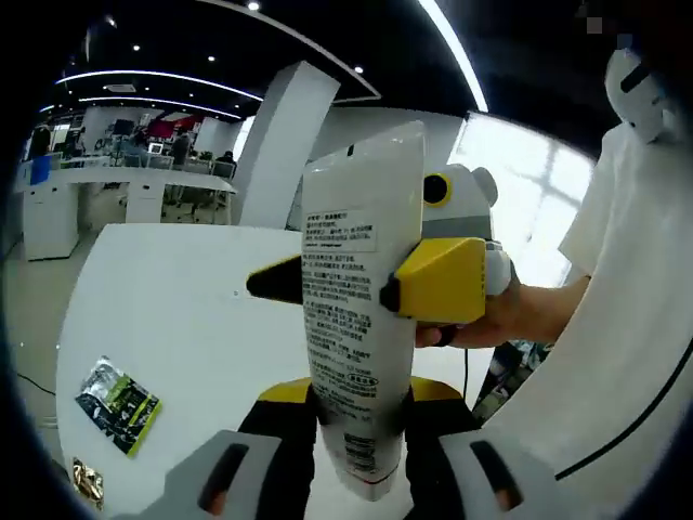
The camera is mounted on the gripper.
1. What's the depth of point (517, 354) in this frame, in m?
1.082 meters
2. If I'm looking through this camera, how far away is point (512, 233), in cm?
197.3 centimeters
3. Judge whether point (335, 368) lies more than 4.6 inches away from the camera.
no
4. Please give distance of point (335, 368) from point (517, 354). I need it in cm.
147.9 centimeters
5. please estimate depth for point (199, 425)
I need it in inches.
8.4 inches
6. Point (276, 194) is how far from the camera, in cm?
267.1 centimeters
